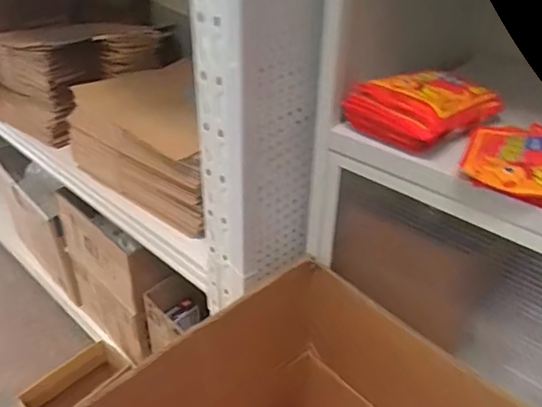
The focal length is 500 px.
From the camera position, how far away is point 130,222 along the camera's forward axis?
2.664ft

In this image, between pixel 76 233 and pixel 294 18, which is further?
pixel 76 233

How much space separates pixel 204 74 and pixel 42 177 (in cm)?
97.3

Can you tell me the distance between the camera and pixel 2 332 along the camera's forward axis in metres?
1.453

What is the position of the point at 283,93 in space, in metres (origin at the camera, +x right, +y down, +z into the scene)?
(0.014, -0.122, 0.558)

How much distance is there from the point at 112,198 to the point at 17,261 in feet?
3.030

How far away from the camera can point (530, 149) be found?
1.662 feet

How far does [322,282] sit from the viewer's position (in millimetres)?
681

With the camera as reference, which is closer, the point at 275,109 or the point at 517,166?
the point at 517,166

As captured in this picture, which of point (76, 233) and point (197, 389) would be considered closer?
point (197, 389)

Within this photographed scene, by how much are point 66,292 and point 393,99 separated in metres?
1.123

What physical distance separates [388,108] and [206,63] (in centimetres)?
19.5

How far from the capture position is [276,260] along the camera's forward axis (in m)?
0.692

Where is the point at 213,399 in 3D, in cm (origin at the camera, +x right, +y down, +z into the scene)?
(-8.9, 30.5, 78.3)

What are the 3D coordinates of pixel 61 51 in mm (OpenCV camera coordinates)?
(-371, -270, 895)

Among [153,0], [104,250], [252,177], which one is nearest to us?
[252,177]

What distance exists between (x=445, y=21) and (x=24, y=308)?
137.0 cm

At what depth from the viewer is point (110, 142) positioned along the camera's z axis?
2.561 feet

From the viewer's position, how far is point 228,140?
1.835ft

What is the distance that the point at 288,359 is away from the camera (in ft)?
2.517

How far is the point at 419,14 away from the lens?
68.8 cm

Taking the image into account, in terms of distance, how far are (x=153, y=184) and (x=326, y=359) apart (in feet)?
1.205

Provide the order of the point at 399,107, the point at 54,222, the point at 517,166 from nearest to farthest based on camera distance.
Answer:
the point at 517,166 < the point at 399,107 < the point at 54,222
